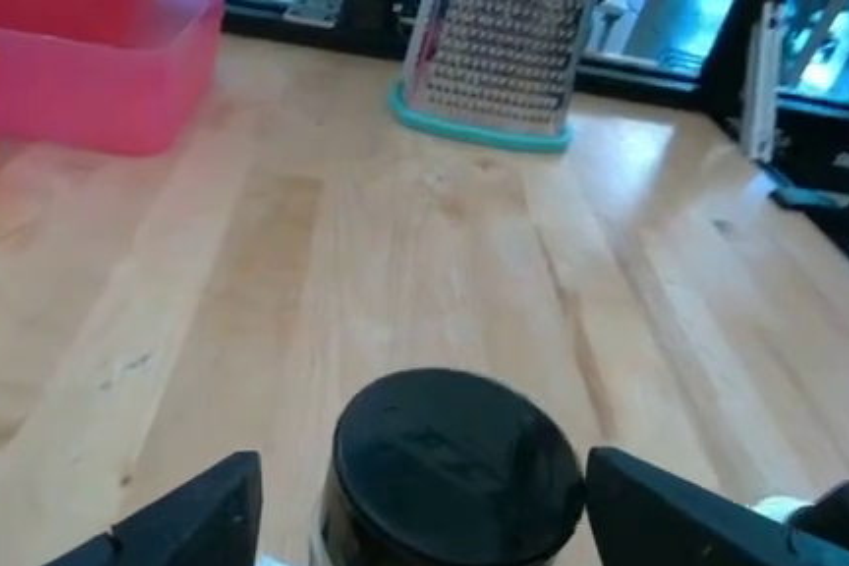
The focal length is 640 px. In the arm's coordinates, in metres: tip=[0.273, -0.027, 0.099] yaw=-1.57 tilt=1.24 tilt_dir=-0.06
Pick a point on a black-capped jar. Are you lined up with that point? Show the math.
Black-capped jar: pixel (445, 531)
Going straight down, the gripper lands at: (419, 471)
Offset right in the image ~ 0.000 m
Offset up in the image ~ -0.019 m
Image right, in the arm's axes = (cos(yaw), sin(yaw)) = (cos(-1.57), sin(-1.57)) = (0.001, -1.000)
Image up, in the arm's axes = (-sin(yaw), cos(yaw)) = (1.000, 0.001)
Move = offset right * image right + offset up * image up = 0.000 * (0.001, -1.000) + (-0.019) * (1.000, 0.001) = (-0.019, 0.000) m
Target = tip + move = (0.273, -0.027) + (-0.019, 0.000) = (0.254, -0.027) m
Distance to move = sqrt((-0.019)**2 + 0.000**2) = 0.019 m
Lined up (within 0.02 m)? 0.019 < 0.02, so yes
